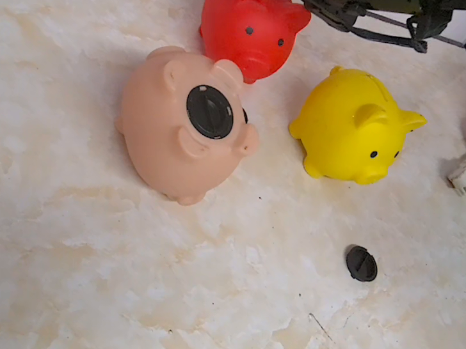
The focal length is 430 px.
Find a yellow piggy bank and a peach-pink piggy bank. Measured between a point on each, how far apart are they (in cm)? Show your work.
Yellow piggy bank: at (351, 125), depth ~ 43.2 cm
Peach-pink piggy bank: at (189, 136), depth ~ 31.9 cm
Gap across the image ~ 16.2 cm
Depth gap = 43.2 - 31.9 = 11.3 cm
Distance = sqrt(gap across the image**2 + depth gap**2) = sqrt(16.2**2 + 11.3**2) = 19.8 cm
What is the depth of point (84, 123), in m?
0.40
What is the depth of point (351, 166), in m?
0.45
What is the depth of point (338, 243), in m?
0.47
